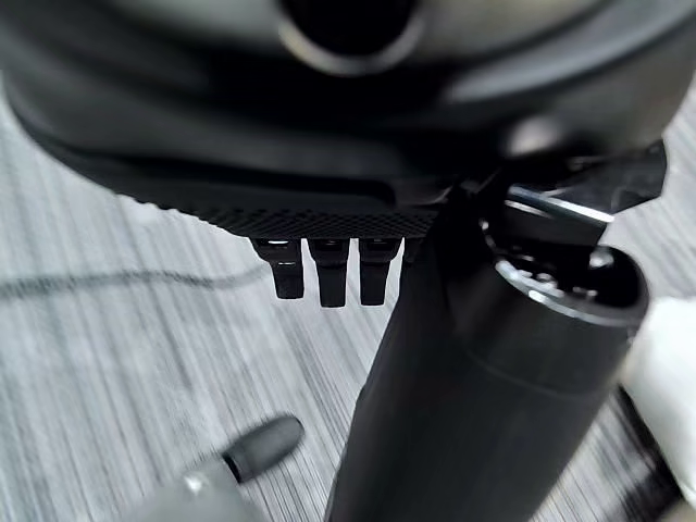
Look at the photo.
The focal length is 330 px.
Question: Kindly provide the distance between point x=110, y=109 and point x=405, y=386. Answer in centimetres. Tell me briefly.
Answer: About 7 cm, straight-line.

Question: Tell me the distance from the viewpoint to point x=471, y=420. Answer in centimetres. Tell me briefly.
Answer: Close to 6 cm.

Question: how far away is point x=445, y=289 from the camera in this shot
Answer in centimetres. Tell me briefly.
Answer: Around 6 cm.

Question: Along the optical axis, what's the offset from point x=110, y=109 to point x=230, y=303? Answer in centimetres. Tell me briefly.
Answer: 57 cm.

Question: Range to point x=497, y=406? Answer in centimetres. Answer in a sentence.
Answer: I'd estimate 6 cm.

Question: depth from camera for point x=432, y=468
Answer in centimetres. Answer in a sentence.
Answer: Point x=432, y=468 sits about 7 cm away.

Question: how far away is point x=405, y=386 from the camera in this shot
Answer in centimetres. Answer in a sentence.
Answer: It's roughly 7 cm from the lens.

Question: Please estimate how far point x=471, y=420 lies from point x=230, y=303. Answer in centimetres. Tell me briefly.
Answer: Roughly 62 cm.

